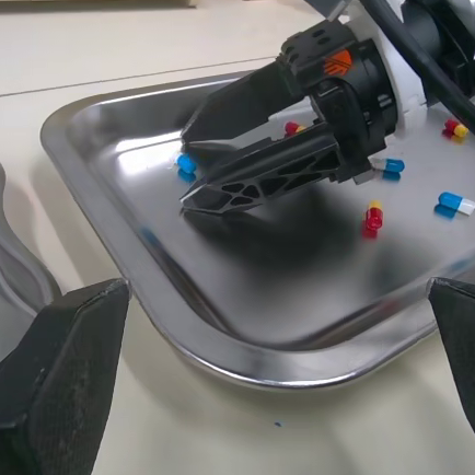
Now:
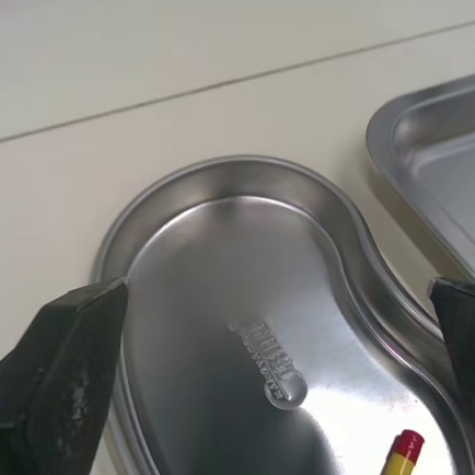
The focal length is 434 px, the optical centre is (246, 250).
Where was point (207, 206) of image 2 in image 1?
out of view
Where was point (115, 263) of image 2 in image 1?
out of view
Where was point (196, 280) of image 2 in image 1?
out of view
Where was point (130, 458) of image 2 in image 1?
out of view
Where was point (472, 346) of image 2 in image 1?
on the gripper
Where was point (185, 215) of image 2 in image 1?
out of view
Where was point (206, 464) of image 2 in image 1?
out of view
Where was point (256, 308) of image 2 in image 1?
out of view
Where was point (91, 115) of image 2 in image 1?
out of view
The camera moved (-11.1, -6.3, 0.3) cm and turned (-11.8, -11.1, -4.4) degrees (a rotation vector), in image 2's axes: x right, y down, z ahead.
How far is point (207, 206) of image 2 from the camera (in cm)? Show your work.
Same point in image 1: out of view, so can't triangulate
Depth by eye ≈ 19.3 cm
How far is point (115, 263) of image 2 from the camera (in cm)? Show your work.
Same point in image 1: out of view, so can't triangulate
Depth by eye ≈ 16.9 cm
